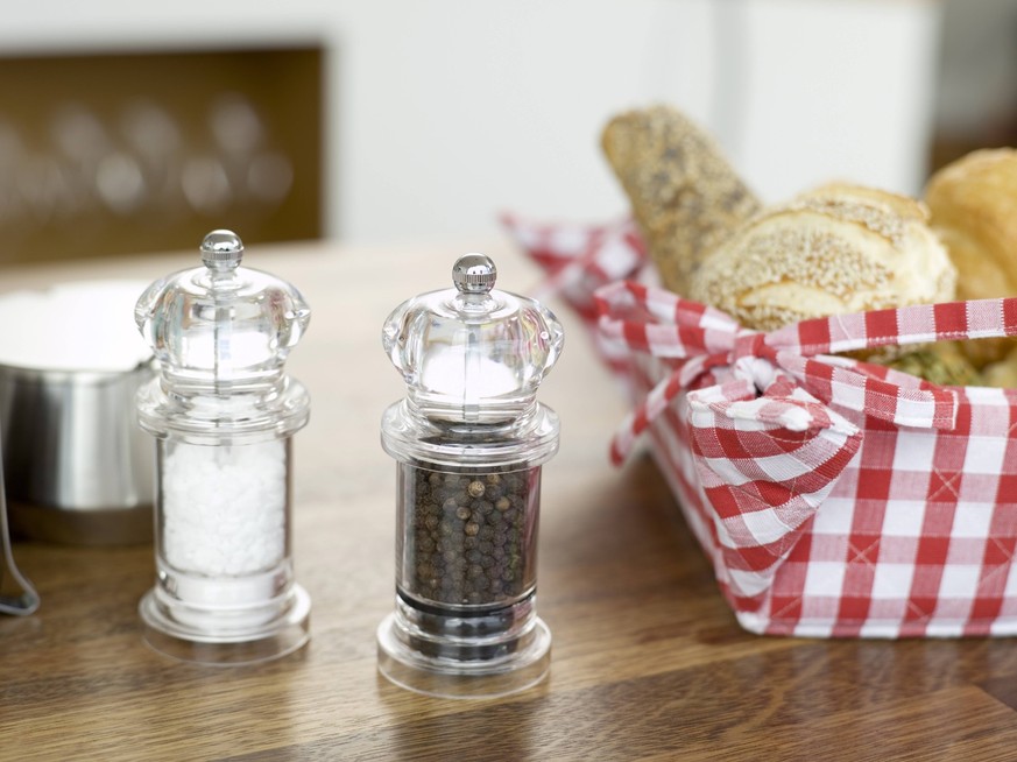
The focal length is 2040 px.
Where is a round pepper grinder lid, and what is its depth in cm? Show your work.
Location: (473, 347)
Opposite edges: (382, 343), (559, 350)
Apparent size = √((559 − 382)² + (350 − 343)²) = 177 px
True size ≈ 5.5 cm
Depth = focal length × true size / apparent size = 2040 × 5.5 / 177 = 63.4 cm
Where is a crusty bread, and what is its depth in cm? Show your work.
Location: (826, 260)
Opposite edges: (693, 279), (940, 244)
Apparent size = √((940 − 693)² + (279 − 244)²) = 249 px
True size ≈ 8.8 cm
Depth = focal length × true size / apparent size = 2040 × 8.8 / 249 = 72.1 cm
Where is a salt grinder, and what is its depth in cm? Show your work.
Location: (468, 485)
Opposite edges: (461, 695), (475, 254)
Apparent size = √((475 − 461)² + (695 − 254)²) = 441 px
True size ≈ 14.0 cm
Depth = focal length × true size / apparent size = 2040 × 14.0 / 441 = 64.8 cm
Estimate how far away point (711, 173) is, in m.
0.84
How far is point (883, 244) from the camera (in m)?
0.72
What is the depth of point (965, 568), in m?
0.69
